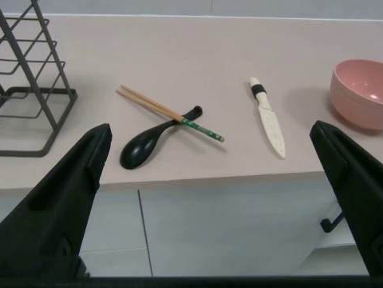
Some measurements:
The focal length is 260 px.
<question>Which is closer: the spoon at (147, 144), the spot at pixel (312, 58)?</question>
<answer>the spoon at (147, 144)</answer>
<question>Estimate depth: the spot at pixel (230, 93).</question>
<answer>49.2 cm</answer>
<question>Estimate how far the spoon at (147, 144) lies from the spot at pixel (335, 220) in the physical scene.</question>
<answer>39.0 cm</answer>
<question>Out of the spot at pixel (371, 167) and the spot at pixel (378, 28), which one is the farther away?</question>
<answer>the spot at pixel (378, 28)</answer>
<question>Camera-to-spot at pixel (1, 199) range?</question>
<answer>34.1 cm</answer>
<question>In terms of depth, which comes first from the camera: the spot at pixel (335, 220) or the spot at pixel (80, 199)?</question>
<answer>the spot at pixel (80, 199)</answer>
